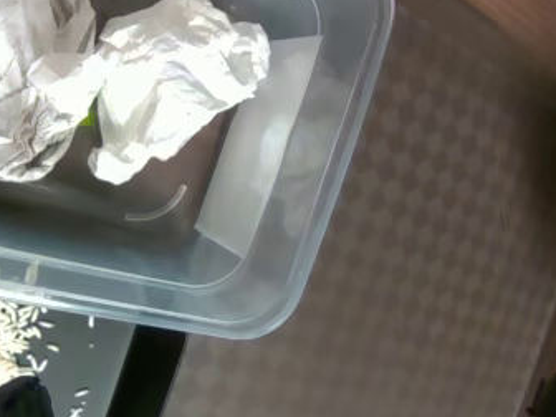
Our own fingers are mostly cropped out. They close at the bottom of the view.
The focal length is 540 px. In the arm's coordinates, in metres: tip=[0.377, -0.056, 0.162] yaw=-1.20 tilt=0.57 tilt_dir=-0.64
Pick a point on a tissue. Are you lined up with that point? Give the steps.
Tissue: pixel (184, 57)
Spot straight below the gripper: (149, 270)
Offset right in the picture ≈ 0.016 m
Offset up in the picture ≈ 0.070 m
Picture right, in the arm's axes = (cos(yaw), sin(yaw)) = (cos(-1.20), sin(-1.20)) = (0.362, -0.932)
Picture up, in the arm's axes = (-sin(yaw), cos(yaw)) = (0.932, 0.362)
Move = offset right · picture right + offset up · picture up = 0.016 · (0.362, -0.932) + 0.070 · (0.932, 0.362) = (0.071, 0.010) m
New position = tip + move = (0.377, -0.056) + (0.071, 0.010) = (0.448, -0.046) m
Distance to move = √(0.071² + 0.010²) = 0.072 m
Lined up (within 0.02 m)? 0.072 ≥ 0.02, so no
